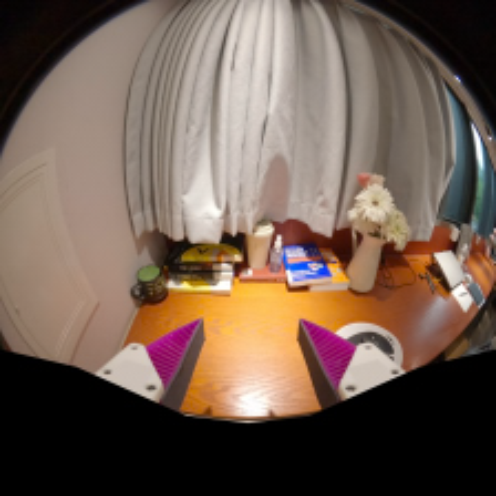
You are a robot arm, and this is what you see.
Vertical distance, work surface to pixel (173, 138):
46 cm.
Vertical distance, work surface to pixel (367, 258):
13 cm.
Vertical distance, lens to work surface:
45 cm.
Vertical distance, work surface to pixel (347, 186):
33 cm.
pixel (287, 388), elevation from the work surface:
0 cm.
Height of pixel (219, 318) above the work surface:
0 cm.
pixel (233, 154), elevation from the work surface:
41 cm.
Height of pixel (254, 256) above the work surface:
8 cm.
